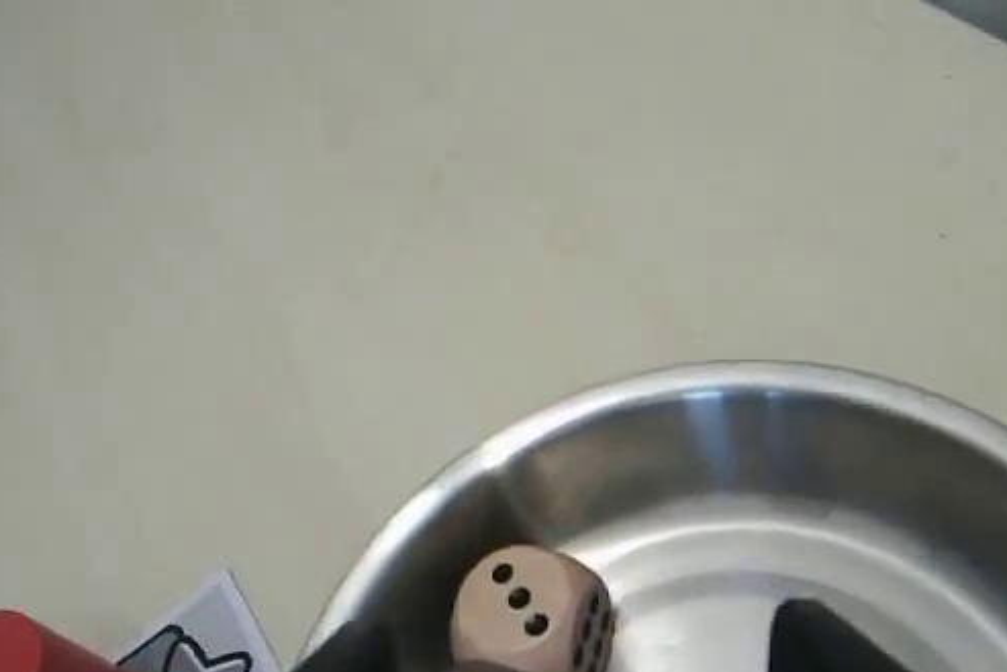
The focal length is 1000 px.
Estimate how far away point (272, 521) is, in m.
0.295
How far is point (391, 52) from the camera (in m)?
0.403
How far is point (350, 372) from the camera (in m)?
0.318
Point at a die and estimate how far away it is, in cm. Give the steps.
Position in the image: (532, 611)
Edge pixels: (453, 607), (612, 647)
Size in the image = √((612 - 453)² + (647 - 607)²) = 164 px
Physical size ≈ 4.0 cm
Distance from the camera = focal length × physical size / size in the image = 1000 × 4.0 / 164 = 24.4 cm
